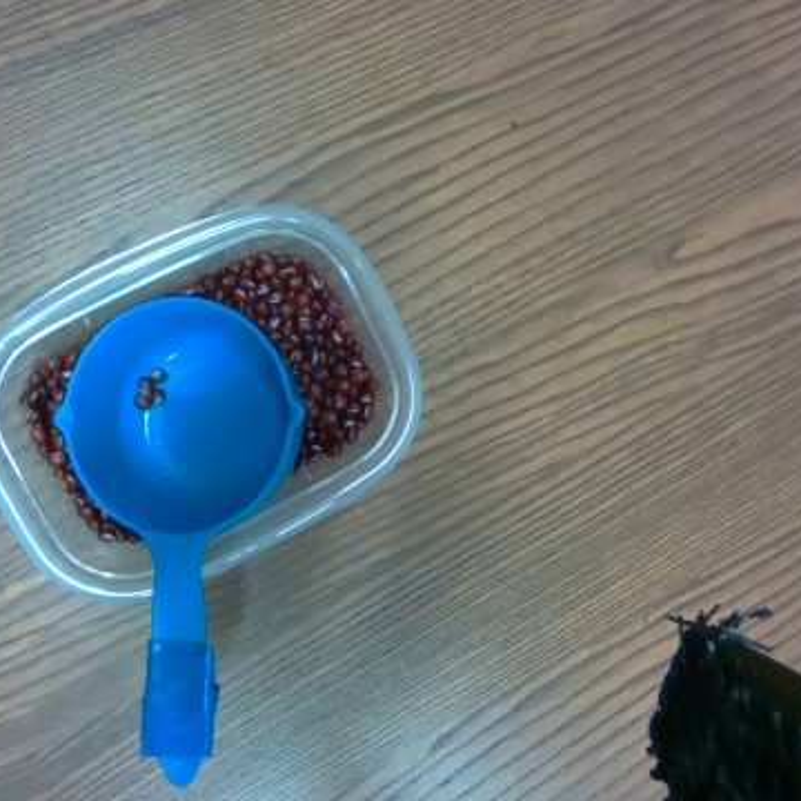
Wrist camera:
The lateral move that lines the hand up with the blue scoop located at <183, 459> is 0.056 m left.
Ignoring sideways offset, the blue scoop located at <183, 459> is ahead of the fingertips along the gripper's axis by 0.175 m.
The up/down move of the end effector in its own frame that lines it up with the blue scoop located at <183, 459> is 0.069 m down.
